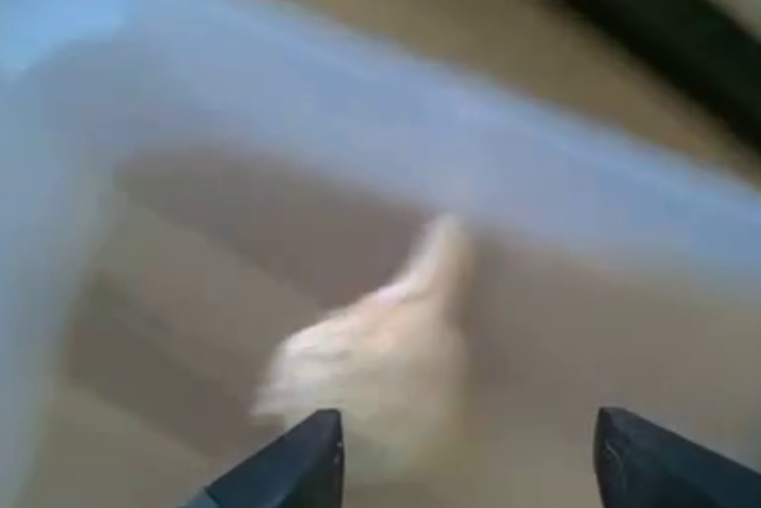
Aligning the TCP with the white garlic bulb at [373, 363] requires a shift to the left.
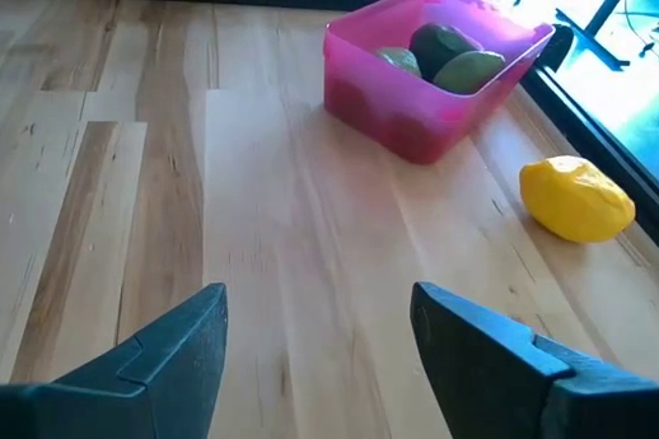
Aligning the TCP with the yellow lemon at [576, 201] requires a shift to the right.
